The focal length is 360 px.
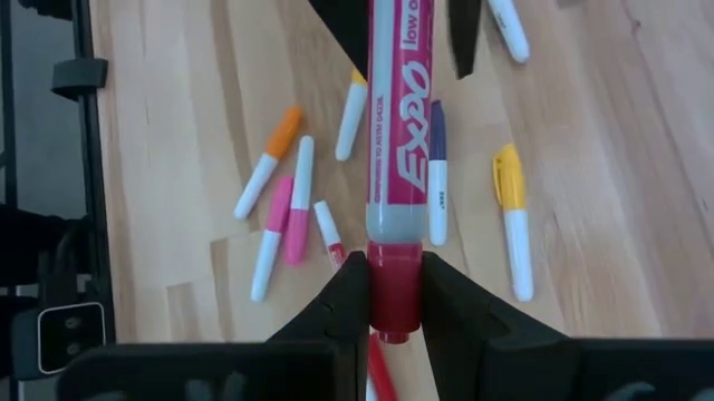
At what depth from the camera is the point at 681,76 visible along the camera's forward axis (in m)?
0.196

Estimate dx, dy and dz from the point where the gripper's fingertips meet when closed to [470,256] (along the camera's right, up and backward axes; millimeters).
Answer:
(56, -14, -107)

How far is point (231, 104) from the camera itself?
0.276 m

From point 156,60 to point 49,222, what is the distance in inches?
6.39

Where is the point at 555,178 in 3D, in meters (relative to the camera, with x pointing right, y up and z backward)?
(0.113, 0.014, -0.208)

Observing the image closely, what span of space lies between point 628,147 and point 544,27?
0.087 metres

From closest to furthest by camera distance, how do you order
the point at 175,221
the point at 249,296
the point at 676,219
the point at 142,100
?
the point at 676,219, the point at 249,296, the point at 175,221, the point at 142,100

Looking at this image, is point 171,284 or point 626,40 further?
point 171,284

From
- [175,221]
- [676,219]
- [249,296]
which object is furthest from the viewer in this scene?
[175,221]

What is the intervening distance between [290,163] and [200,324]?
0.135 metres

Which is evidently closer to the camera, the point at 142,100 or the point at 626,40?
the point at 626,40

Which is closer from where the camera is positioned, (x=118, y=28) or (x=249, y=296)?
(x=249, y=296)

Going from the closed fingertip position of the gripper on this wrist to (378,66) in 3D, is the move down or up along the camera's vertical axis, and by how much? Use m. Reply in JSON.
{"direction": "up", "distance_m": 0.054}

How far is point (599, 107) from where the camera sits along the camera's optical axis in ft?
0.673

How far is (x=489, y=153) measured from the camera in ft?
0.721

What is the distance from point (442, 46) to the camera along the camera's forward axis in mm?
235

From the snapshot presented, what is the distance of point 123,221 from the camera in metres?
0.293

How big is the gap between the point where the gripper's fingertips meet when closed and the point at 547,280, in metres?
0.137

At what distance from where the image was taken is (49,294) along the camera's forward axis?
0.834 feet

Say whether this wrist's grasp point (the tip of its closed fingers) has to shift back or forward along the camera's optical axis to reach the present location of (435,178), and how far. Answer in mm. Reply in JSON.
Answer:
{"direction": "forward", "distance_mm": 109}

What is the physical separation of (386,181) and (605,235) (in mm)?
167

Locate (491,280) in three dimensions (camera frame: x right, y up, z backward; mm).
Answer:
(78, -45, -212)

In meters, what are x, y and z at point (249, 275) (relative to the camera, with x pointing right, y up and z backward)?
(-0.077, -0.051, -0.256)

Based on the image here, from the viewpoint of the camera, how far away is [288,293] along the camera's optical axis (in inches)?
9.69

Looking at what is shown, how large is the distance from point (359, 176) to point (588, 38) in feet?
0.521

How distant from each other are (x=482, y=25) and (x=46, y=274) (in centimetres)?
34.8

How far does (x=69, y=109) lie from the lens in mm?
323
